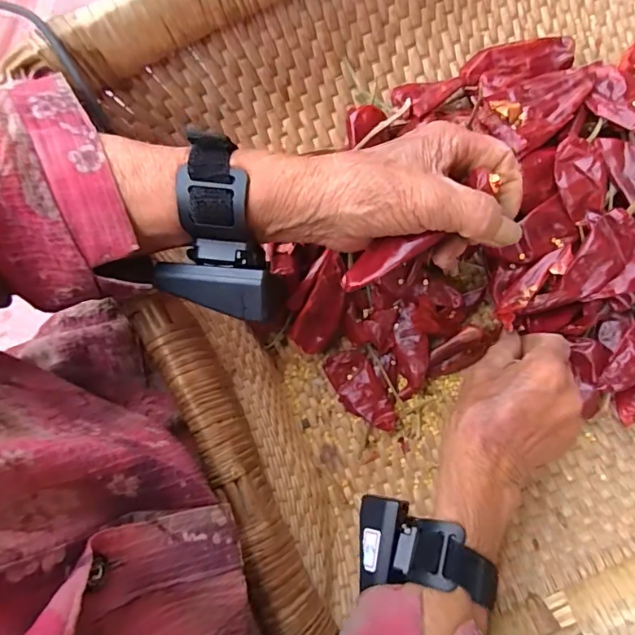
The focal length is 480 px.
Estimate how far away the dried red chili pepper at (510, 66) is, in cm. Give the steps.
Opposite edges: (459, 74), (574, 52)
Real span ≈ 9.1 cm
Span in the image = √((574 - 459)² + (74 - 52)²) = 117 px
Depth = focal length · real span / span in the image = 480 · 9.1 / 117 = 37.3 cm
